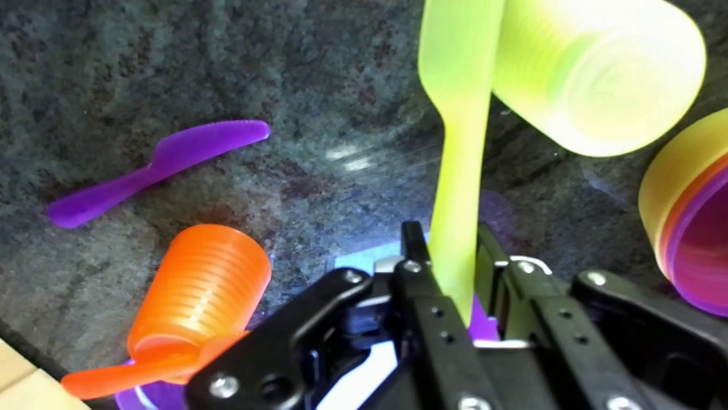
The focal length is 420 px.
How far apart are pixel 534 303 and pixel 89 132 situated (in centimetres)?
27.6

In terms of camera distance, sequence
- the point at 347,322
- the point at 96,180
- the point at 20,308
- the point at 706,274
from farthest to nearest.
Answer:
the point at 20,308 > the point at 96,180 > the point at 706,274 > the point at 347,322

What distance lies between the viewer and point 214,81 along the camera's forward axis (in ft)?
0.789

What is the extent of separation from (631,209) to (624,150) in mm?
135

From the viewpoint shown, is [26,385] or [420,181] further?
[26,385]

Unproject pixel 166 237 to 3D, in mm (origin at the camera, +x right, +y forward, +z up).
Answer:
(-146, 304, -22)

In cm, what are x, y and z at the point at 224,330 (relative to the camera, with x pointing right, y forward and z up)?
(-8.7, 25.5, -7.5)

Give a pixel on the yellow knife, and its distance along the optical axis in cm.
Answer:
(462,147), 15.4 cm

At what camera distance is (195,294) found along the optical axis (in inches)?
9.90

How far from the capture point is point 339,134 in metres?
0.255

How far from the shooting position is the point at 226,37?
0.227 metres

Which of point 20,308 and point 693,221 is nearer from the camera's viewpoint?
point 693,221

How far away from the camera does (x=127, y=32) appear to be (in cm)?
22.8

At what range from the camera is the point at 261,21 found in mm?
222

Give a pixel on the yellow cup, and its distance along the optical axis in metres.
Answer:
(603, 85), 0.151 metres

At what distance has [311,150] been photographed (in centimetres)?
26.1

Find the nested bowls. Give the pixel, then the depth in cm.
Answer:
(682, 216), 20.9 cm

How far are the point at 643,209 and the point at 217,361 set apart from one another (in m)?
0.262

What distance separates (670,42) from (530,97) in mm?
47

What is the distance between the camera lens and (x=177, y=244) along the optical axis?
28.8 centimetres
